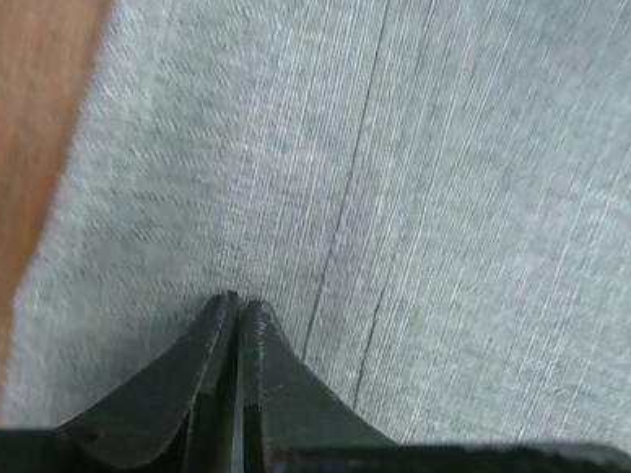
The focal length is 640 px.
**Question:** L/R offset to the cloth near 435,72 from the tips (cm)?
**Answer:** 4.7 cm to the right

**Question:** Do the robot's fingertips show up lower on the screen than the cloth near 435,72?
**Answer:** yes

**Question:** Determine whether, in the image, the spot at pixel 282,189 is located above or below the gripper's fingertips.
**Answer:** above

